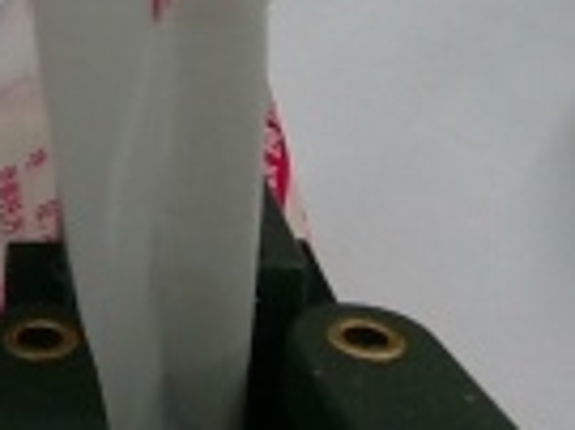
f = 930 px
Question: Which is nearest the camera out of the spot at pixel [521, 389] and the spot at pixel [572, 19]?
Answer: the spot at pixel [521, 389]

Question: What's the range from the camera to the spot at pixel [389, 415]?
Answer: about 0.070 m

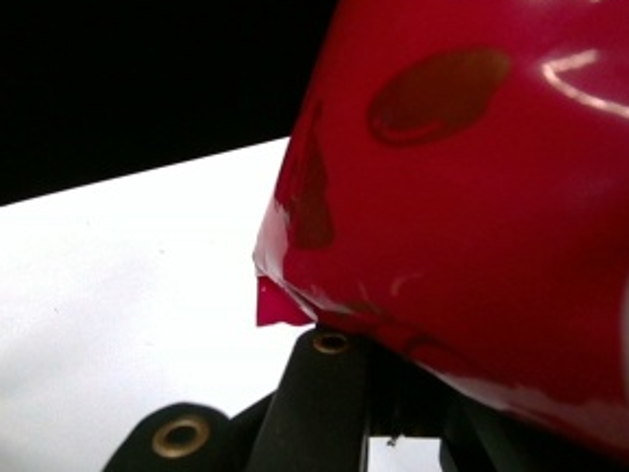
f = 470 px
Question: Which is nearest the camera out of the spot at pixel [105, 329] and the spot at pixel [405, 460]?
Answer: the spot at pixel [405, 460]

Question: What's the range from the camera to the bag near [529, 207]?
Answer: about 0.050 m

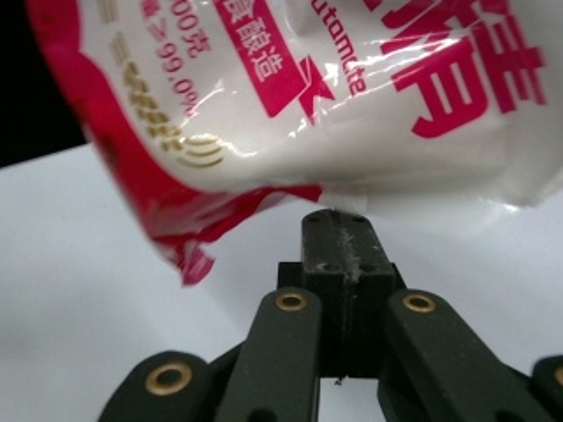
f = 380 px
Question: Which is nearest the camera out of the spot at pixel [424, 278] and the spot at pixel [331, 331]?
Answer: the spot at pixel [331, 331]

Question: What's the range from the camera to the spot at pixel [78, 243]?
Answer: about 0.292 m

